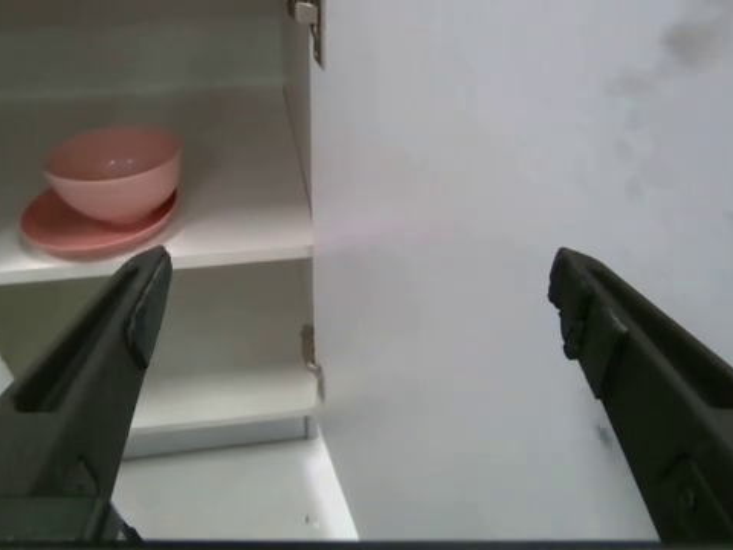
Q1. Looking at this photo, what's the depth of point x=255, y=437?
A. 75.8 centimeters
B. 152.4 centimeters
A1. A

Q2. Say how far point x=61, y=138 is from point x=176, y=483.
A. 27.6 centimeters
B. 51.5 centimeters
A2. B

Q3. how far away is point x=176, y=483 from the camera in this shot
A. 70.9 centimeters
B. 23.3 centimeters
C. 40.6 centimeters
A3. A

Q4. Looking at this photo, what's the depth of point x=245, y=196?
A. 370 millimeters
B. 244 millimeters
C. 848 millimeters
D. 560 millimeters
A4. D

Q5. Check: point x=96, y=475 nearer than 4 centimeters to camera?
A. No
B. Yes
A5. A

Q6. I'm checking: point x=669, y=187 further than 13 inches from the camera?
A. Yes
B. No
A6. B

